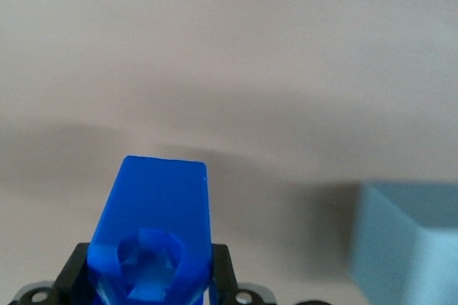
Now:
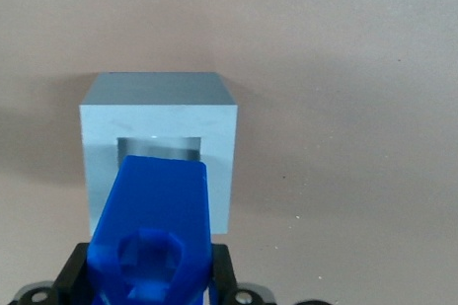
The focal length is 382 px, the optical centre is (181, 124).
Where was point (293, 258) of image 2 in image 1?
out of view
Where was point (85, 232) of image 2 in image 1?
out of view
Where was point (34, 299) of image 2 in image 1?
on the gripper
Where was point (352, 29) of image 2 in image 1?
out of view
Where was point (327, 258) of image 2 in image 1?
out of view
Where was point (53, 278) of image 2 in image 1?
on the gripper
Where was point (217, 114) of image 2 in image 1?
out of view
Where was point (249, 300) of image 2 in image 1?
on the gripper
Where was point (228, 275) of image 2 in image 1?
on the gripper
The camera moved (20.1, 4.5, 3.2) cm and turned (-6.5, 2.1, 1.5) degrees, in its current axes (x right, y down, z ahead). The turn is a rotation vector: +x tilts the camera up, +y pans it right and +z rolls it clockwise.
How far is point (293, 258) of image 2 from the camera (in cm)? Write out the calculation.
Same point in image 1: out of view, so can't triangulate
Estimated depth ≈ 36.2 cm
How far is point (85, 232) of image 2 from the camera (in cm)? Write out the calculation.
Same point in image 1: out of view, so can't triangulate
Estimated depth ≈ 33.7 cm
